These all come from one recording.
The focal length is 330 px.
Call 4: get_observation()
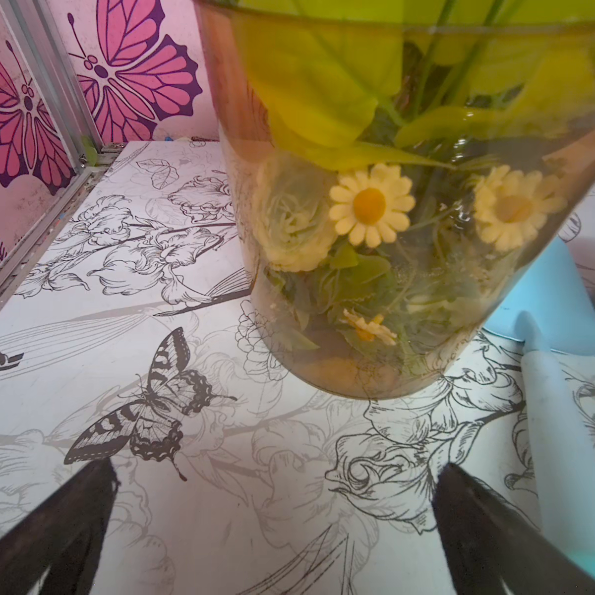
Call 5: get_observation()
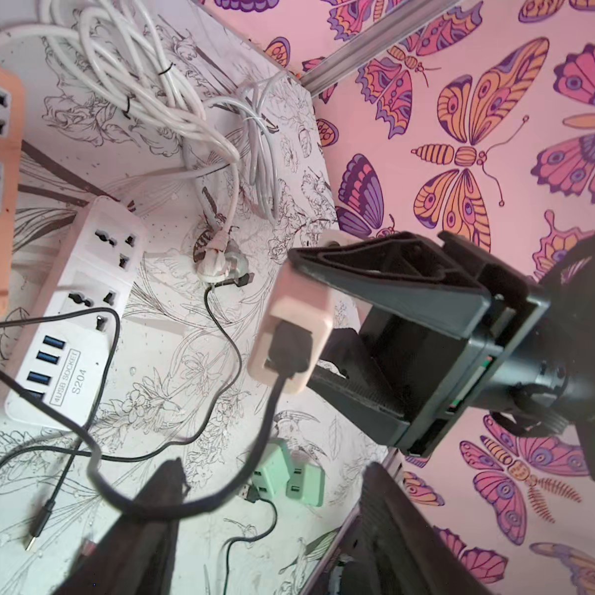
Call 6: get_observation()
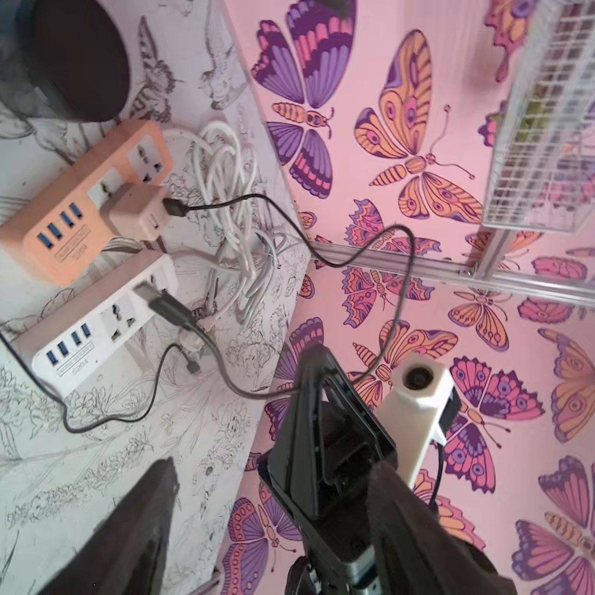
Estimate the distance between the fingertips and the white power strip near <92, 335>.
0.248 m
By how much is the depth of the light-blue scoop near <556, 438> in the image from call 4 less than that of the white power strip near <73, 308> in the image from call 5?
0.078 m
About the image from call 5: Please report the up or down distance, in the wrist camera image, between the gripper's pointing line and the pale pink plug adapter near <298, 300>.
up by 0.029 m
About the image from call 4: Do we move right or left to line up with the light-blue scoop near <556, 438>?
right
